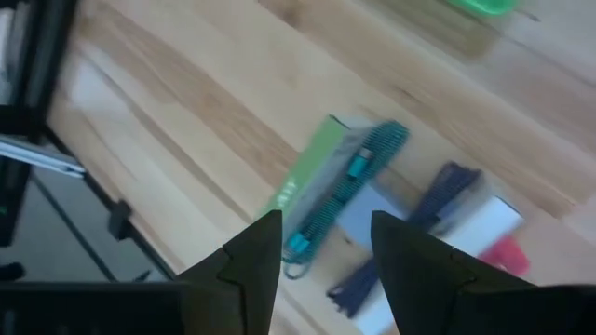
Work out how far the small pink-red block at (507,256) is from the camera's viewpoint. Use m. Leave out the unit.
0.190
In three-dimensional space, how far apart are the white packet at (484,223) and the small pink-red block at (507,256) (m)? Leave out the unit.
0.059
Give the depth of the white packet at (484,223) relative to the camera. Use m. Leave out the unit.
0.154
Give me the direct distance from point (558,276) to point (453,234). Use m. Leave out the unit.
0.121
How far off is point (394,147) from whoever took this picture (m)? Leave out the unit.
0.240
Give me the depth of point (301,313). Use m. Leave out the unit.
0.309
